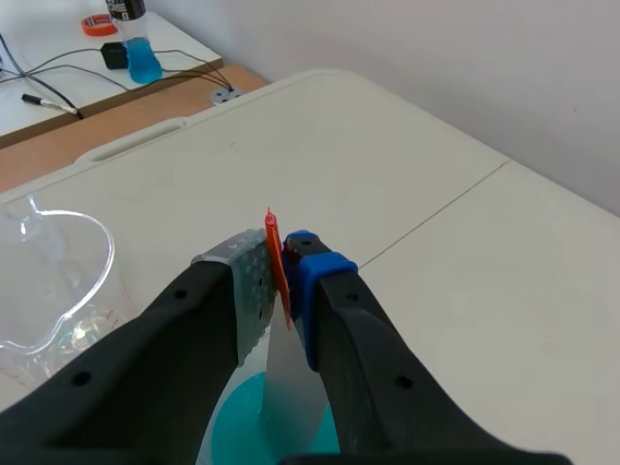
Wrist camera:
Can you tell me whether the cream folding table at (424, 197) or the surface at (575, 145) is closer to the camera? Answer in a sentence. The cream folding table at (424, 197) is nearer the lens.
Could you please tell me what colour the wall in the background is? The wall is a pale greyish white.
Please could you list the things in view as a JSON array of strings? ["gripper", "clear cup", "bottle", "roll of tape", "marker", "cables", "tables", "thin red object", "wall"]
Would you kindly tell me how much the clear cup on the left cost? I'm sorry, but I can't tell the cup's price from a photo.
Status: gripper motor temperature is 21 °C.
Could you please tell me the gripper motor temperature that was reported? 21 °C
